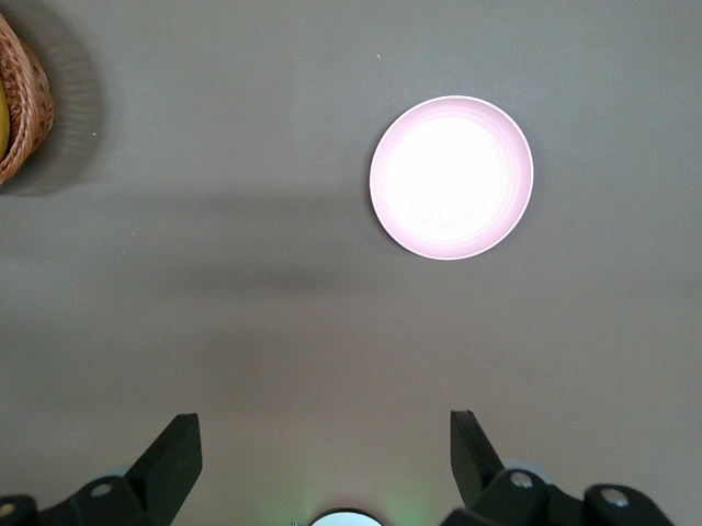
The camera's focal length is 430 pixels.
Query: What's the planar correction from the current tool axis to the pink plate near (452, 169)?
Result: 136 mm to the right; 135 mm up
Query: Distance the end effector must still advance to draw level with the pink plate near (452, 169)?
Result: 377 mm
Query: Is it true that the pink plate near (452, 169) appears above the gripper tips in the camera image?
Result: yes
